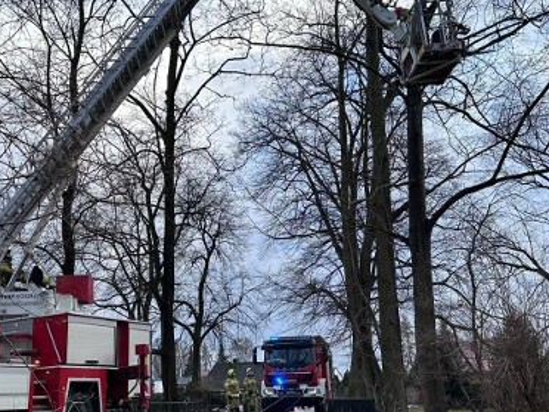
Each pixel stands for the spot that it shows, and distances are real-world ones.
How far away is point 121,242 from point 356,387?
1034 cm

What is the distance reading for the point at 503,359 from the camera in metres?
14.0

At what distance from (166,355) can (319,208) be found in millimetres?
7927

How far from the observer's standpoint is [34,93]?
3442 millimetres

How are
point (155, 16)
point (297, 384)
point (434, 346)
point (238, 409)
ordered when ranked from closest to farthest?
point (155, 16), point (434, 346), point (238, 409), point (297, 384)

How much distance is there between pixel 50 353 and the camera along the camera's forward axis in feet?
38.3

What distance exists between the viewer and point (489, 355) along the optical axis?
14472 mm

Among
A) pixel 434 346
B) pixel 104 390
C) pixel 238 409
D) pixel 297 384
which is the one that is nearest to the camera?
pixel 104 390

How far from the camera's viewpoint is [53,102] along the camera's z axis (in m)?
3.76

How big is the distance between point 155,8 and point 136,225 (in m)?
17.7

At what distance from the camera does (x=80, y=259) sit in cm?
2323

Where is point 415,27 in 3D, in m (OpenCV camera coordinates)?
(2.63, -3.34, 14.74)

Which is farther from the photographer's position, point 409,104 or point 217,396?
point 217,396

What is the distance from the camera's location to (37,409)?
1127cm

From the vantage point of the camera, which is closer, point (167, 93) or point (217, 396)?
point (167, 93)

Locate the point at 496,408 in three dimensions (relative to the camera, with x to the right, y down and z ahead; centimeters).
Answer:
(412, 377, 1443)

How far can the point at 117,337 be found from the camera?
1326 centimetres

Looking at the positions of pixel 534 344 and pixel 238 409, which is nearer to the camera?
pixel 534 344

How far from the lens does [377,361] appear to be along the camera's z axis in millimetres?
25082

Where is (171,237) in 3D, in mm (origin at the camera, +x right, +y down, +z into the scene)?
(-3095, 932, 22915)

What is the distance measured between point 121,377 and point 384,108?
1138 centimetres

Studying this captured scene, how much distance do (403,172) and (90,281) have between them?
15.7 meters

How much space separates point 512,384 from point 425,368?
2.04m
